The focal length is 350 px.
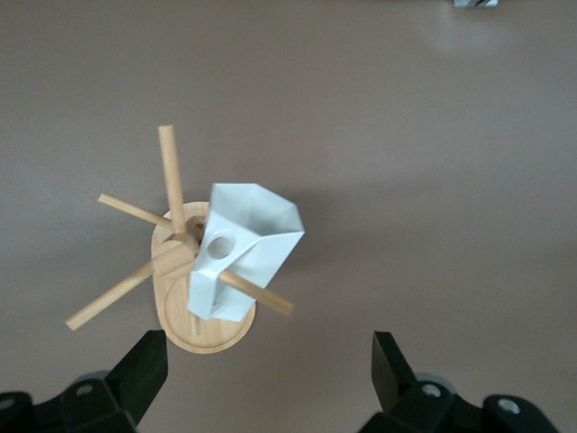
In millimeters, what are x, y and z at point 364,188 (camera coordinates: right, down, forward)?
(115, -51, 548)

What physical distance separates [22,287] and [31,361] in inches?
3.97

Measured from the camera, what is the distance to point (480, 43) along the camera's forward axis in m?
0.57

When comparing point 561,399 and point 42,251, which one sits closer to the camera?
point 42,251

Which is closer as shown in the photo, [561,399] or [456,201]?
[456,201]

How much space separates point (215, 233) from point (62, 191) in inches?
12.89

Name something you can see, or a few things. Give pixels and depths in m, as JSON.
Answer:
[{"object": "cup", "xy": [248, 257], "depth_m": 0.268}]

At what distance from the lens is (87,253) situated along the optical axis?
470 millimetres

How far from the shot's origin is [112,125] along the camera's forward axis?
0.47m

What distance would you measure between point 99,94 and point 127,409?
458 millimetres

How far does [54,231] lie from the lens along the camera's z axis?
459 mm

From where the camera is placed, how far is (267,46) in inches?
19.78

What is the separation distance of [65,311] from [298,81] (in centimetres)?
45.9

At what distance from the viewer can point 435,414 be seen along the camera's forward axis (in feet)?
0.31

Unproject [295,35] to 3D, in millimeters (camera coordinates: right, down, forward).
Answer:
(6, -271, 510)

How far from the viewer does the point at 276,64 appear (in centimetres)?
50.7

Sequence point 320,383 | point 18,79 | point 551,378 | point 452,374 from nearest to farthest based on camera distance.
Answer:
point 18,79
point 320,383
point 452,374
point 551,378

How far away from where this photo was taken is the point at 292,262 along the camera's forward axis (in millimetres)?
532
